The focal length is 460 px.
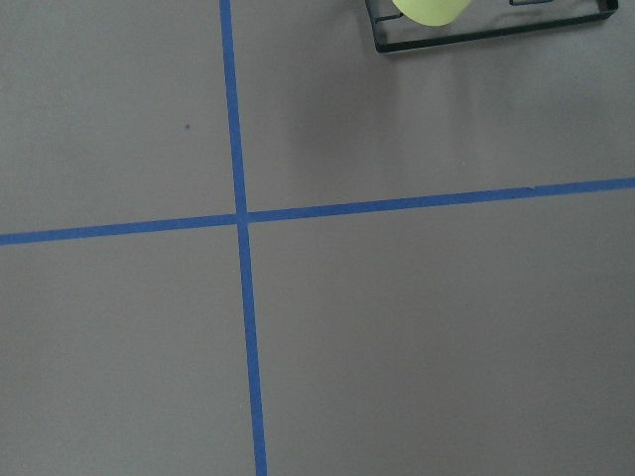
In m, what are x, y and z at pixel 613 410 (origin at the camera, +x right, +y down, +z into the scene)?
(0.268, 0.154, 0.415)

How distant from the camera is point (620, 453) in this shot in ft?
1.354

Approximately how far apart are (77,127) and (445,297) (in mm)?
381

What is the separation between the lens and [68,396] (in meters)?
0.421

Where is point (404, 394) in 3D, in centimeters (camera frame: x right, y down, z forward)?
(7.9, 14.0, 41.8)

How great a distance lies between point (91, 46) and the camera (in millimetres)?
442

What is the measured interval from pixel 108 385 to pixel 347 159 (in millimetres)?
303

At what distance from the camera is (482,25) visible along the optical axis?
434 millimetres

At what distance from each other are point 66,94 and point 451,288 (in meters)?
0.407

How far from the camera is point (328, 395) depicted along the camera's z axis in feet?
1.373

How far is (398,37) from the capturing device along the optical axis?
43.4 centimetres

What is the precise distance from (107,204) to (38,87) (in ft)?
0.440

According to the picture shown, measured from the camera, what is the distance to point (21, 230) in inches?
16.98

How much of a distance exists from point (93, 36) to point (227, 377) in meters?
0.350

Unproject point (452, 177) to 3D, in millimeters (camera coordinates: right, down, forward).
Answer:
(126, -59, 429)

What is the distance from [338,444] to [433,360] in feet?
0.375

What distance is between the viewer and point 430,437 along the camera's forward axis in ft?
1.363

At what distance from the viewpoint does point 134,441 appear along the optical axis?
16.46 inches
